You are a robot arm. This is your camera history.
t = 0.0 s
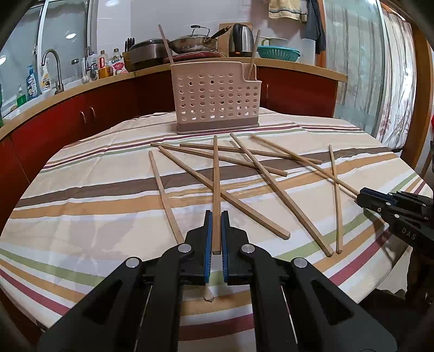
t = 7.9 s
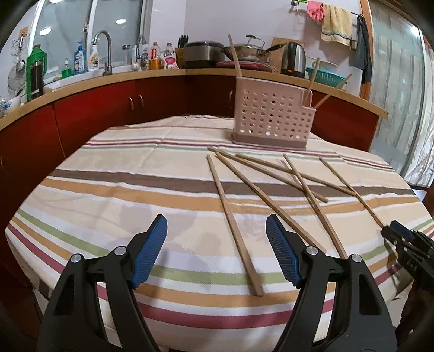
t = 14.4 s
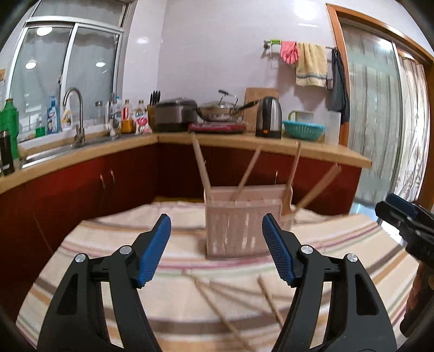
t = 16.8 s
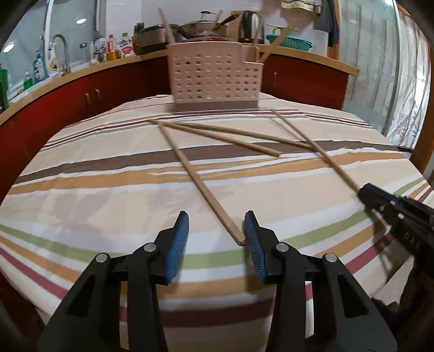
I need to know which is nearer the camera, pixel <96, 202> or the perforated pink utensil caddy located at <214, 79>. Pixel <96, 202>
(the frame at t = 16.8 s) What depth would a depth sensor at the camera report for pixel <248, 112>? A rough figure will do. Approximately 13 in
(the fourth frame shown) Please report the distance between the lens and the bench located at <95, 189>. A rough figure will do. Approximately 6 in
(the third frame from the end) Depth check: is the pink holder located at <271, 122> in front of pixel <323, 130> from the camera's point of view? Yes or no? Yes
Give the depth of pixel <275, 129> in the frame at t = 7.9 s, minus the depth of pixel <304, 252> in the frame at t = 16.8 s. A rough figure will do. 9 in
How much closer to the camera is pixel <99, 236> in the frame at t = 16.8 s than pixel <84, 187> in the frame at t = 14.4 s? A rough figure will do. 17 in
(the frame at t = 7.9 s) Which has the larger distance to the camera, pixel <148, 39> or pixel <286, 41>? Pixel <148, 39>
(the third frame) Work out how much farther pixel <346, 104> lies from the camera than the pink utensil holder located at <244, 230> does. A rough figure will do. Approximately 20 in
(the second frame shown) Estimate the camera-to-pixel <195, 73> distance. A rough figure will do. Approximately 34 in
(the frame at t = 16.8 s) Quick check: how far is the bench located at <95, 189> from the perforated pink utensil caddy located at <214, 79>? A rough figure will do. Approximately 11 in
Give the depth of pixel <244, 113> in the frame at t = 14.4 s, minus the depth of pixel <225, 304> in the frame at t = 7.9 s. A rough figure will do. 42 in
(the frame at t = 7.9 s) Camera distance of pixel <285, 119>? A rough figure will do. Approximately 13 in
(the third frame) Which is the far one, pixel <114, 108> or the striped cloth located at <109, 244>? Pixel <114, 108>
